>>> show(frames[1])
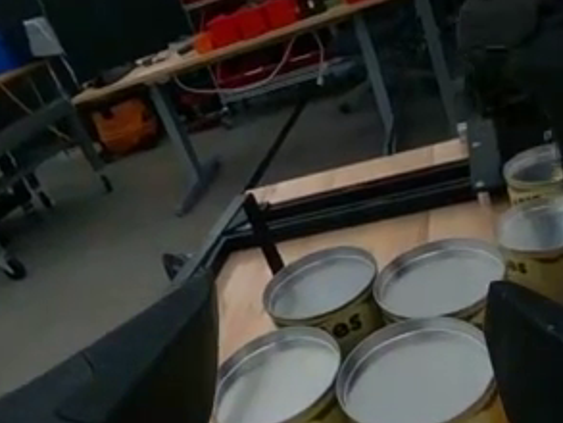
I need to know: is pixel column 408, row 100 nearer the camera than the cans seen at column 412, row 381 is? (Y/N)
N

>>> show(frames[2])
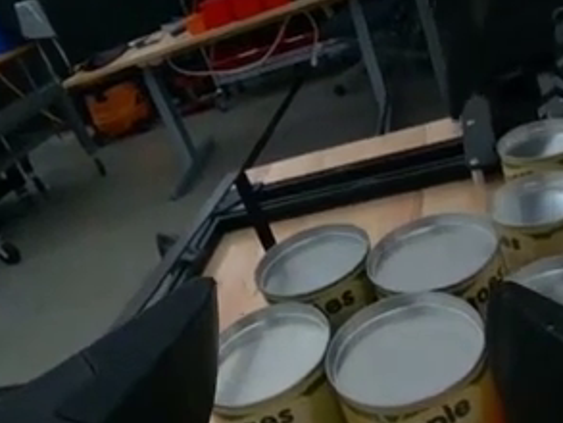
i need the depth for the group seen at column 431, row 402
0.23m

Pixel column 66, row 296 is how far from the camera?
2.88m

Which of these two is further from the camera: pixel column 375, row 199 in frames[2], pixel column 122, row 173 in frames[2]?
pixel column 122, row 173 in frames[2]

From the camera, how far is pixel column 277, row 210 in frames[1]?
0.79m

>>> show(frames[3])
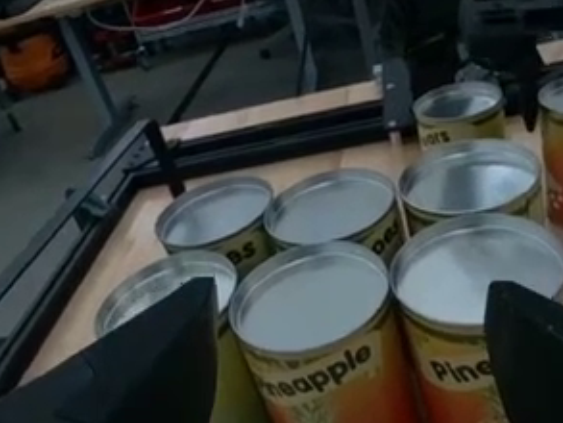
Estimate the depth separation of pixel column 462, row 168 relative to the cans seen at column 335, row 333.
0.07m

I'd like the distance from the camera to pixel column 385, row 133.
0.66m

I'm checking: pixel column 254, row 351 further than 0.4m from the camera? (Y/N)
N

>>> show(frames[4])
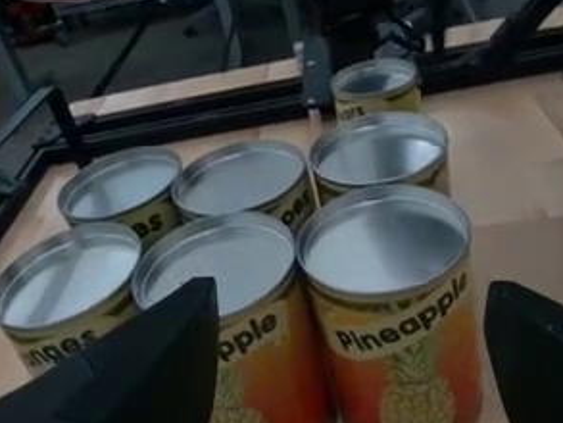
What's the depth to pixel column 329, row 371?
0.27m

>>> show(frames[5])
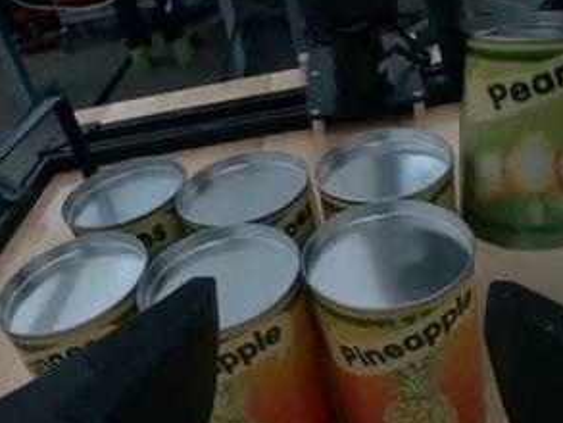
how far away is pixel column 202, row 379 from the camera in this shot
0.09m

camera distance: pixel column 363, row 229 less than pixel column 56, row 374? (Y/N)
N

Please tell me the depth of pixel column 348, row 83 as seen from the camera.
0.65m

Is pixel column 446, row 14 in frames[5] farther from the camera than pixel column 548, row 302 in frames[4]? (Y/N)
Y

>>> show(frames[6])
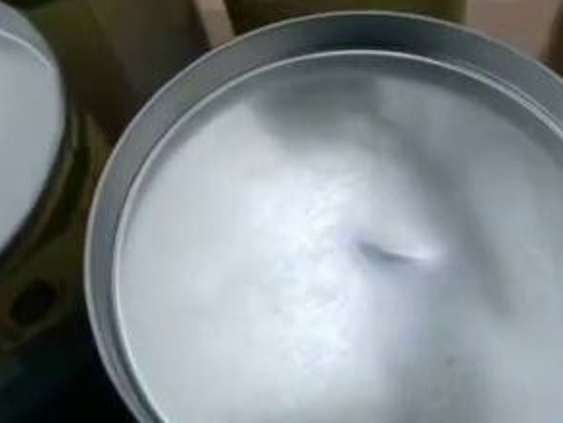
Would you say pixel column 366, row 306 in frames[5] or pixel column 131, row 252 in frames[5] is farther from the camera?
pixel column 131, row 252 in frames[5]

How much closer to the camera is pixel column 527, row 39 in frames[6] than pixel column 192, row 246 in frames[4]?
0.05m

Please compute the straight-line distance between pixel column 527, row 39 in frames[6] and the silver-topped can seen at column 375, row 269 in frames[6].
0.17m

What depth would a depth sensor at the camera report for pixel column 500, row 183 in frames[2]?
0.62m

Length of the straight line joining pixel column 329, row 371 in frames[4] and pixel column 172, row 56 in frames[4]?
3.40m

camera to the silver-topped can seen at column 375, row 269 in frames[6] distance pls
0.08m

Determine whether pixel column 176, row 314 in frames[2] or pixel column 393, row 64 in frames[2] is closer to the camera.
pixel column 176, row 314 in frames[2]

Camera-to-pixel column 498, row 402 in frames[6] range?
0.07m

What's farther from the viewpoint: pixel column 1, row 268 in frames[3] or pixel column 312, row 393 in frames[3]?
pixel column 1, row 268 in frames[3]

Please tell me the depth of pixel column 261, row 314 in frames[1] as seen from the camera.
0.61m

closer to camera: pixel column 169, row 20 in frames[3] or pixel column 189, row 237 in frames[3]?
pixel column 189, row 237 in frames[3]

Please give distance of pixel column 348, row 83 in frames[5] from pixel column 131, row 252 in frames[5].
0.43m

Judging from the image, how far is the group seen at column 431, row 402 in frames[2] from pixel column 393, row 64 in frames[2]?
3.54m

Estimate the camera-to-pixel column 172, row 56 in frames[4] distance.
3.48m

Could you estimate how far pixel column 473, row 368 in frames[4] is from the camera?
0.26m

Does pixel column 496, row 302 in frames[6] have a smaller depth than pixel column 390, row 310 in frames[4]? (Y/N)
Y

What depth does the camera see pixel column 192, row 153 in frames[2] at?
3.71m

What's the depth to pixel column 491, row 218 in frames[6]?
0.08m

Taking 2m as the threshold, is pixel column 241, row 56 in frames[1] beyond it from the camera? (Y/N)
Y

